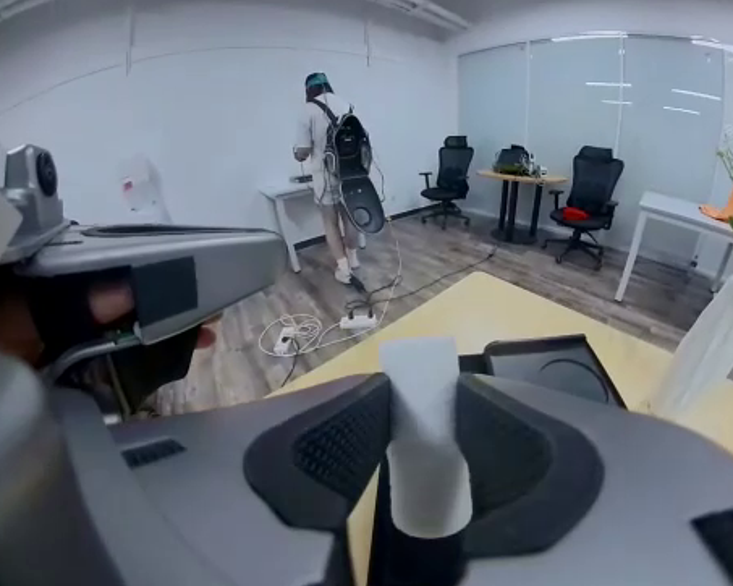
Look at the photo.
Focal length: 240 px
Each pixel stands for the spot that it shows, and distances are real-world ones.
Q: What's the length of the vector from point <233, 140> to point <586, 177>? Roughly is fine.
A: approx. 3.6m
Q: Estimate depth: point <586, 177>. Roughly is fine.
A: approx. 1.6m
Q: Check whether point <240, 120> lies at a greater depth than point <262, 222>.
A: no
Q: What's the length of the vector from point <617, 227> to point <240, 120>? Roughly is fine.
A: approx. 4.3m
